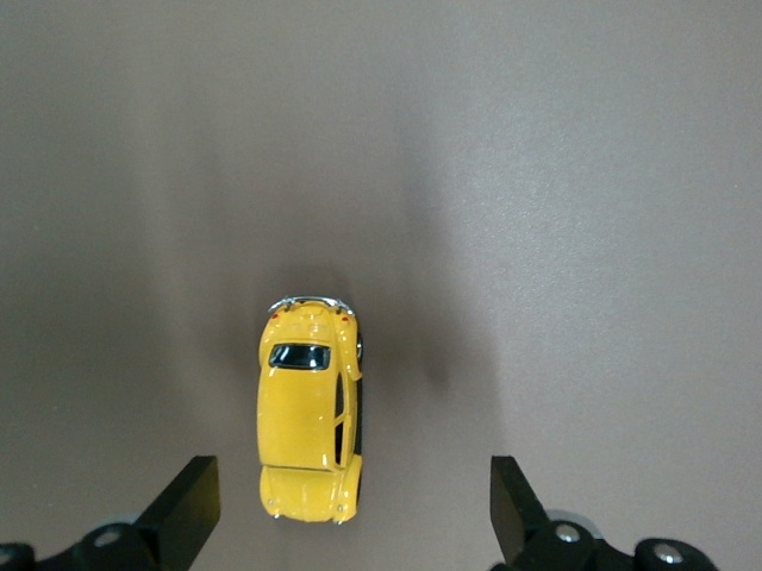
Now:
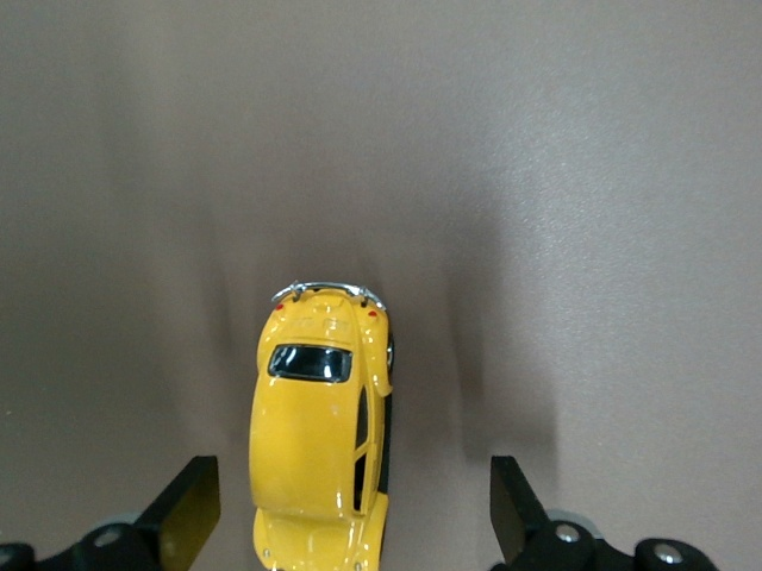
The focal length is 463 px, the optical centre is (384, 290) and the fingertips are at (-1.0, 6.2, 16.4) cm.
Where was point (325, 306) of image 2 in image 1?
[309, 314]
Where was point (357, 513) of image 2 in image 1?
[338, 466]
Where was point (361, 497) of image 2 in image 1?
[341, 455]
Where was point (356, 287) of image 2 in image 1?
[332, 299]
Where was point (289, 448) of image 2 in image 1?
[286, 422]
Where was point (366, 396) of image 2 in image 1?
[341, 380]
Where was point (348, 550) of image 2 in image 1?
[332, 497]
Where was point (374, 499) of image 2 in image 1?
[351, 458]
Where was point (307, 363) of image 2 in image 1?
[298, 357]
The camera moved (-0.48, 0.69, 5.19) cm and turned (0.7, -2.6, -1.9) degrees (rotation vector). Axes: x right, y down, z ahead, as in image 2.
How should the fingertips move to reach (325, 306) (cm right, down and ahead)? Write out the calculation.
Match in image 1: (309, 314)
Lens distortion: small
With the camera's turn undone = (309, 314) rotated by (-0.7, 2.6, 1.9) degrees = (330, 317)
Parallax in y = 317 - 306 = 11 px
Pixels from centre = 317 - 290 = 27 px
Depth = (focal length · move down - pixels from centre · move ahead) / parallax = (463 · 0.69 - 27 · 5.19) / 11 = (319.47 - 140.13) / 11 = 179.34 / 11 = 16.3 cm
Right of the camera = (x - centre x) · depth / focal length = (325 - 384) · 16.3 / 463 = -2.1 cm
Down from the camera = (y - centre y) · depth / focal length = (306 - 290) · 16.3 / 463 = 0.6 cm
Offset = (right, down, depth) - fingertips = (-2.1, 0.6, 16.3) - (-1.0, 6.2, 16.4) = (-1.1, -5.6, -0.1) cm
If I closed now, would that point be between the fingertips? no
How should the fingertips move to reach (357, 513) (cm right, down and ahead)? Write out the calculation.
Match in image 1: (338, 466)
Lens distortion: small
With the camera's turn undone = (338, 466) rotated by (-0.7, 2.6, 1.9) degrees = (353, 471)
Parallax in y = 471 - 513 = -42 px
Pixels from centre = 471 - 290 = 181 px
Depth = (focal length · move down - pixels from centre · move ahead) / parallax = (463 · 0.69 - 181 · 5.19) / (-42) = (319.47 - 939.39) / (-42) = -619.92 / (-42) = 14.8 cm
Right of the camera = (x - centre x) · depth / focal length = (357 - 384) · 14.8 / 463 = -0.9 cm
Down from the camera = (y - centre y) · depth / focal length = (513 - 290) · 14.8 / 463 = 7.1 cm
Offset = (right, down, depth) - fingertips = (-0.9, 7.1, 14.8) - (-1.0, 6.2, 16.4) = (0.1, 0.9, -1.6) cm
If I closed now, would that point be between the fingertips? yes
